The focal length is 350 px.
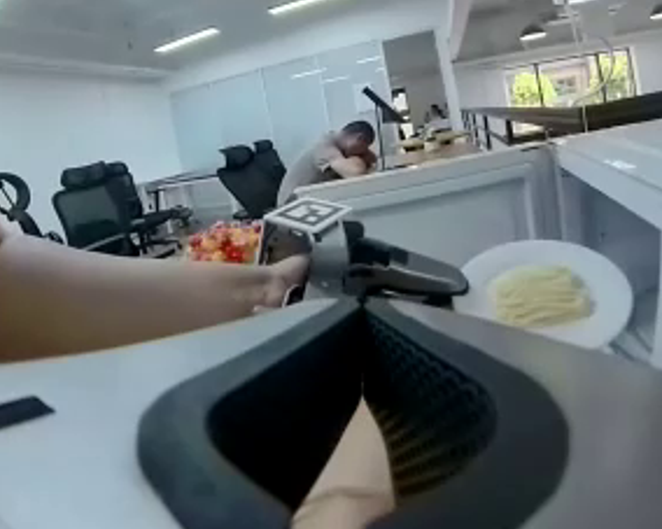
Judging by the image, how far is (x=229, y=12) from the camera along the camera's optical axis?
492.2 cm

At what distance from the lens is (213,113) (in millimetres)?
5721

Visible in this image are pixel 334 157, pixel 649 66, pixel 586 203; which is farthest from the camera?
pixel 649 66

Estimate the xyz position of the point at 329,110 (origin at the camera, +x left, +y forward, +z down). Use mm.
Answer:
(49, 5263, -2418)

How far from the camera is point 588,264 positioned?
0.289m

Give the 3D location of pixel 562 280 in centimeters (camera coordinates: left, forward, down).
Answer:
(-20.0, 28.3, 2.6)

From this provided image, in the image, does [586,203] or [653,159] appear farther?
[586,203]

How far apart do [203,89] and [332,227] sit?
21.346 ft

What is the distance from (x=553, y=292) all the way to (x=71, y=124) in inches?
251.76

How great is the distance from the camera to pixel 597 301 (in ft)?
0.830

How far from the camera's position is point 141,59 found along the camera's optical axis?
5094 millimetres

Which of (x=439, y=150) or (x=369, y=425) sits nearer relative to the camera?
(x=369, y=425)

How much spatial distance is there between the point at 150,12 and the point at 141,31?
452 millimetres

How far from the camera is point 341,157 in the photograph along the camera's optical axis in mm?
2033

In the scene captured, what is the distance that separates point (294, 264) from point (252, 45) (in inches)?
242.59

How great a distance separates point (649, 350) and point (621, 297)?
12.9cm

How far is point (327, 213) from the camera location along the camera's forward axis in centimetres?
33.8

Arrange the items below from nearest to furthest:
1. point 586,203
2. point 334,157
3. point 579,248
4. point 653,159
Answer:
point 653,159, point 579,248, point 586,203, point 334,157

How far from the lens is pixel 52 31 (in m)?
3.748

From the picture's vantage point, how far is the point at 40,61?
12.297 ft

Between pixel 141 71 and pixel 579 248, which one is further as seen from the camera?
pixel 141 71

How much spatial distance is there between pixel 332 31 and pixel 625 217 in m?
5.609

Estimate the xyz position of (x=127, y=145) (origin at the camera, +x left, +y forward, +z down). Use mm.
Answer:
(3567, 5476, -1811)
